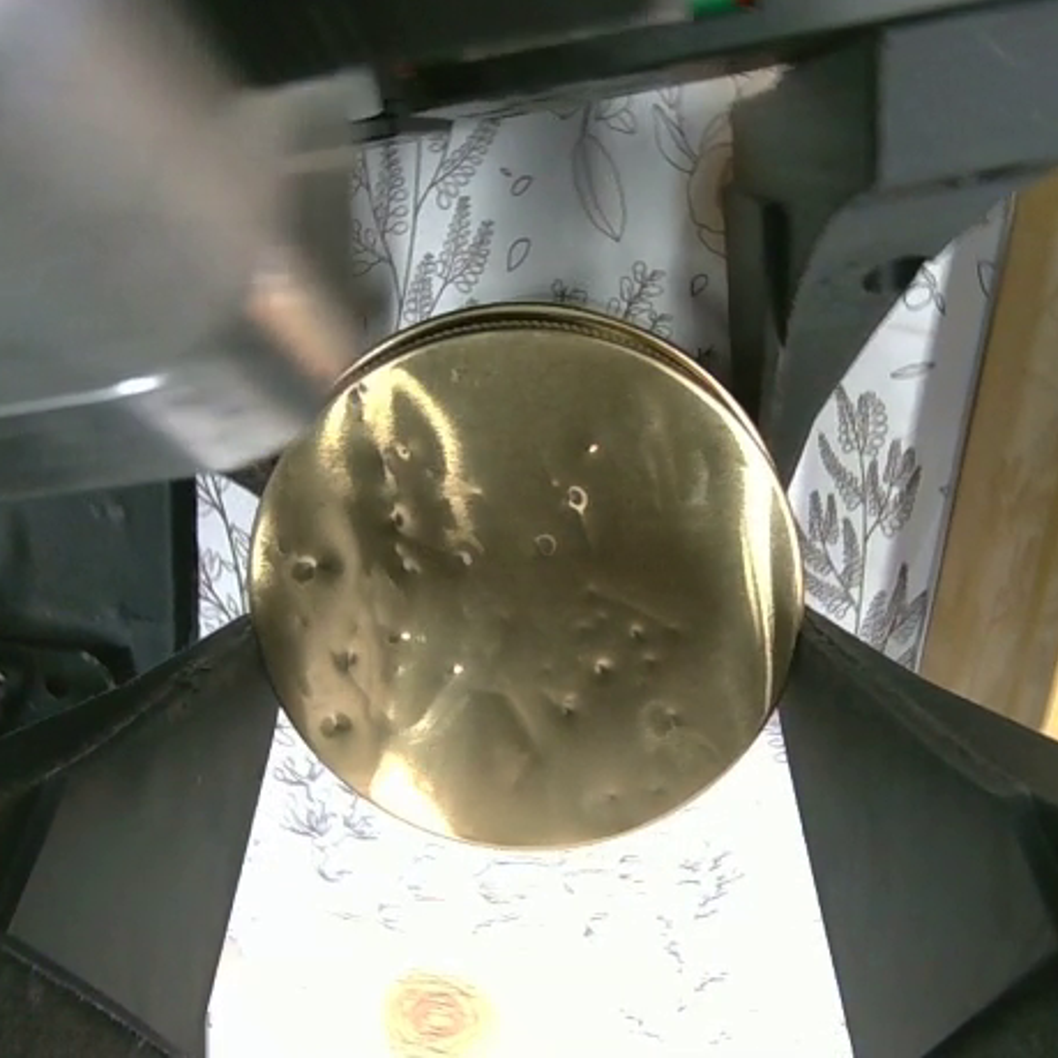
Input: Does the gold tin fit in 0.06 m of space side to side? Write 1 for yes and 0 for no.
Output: 0
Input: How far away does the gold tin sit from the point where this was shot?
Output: 0.128 m
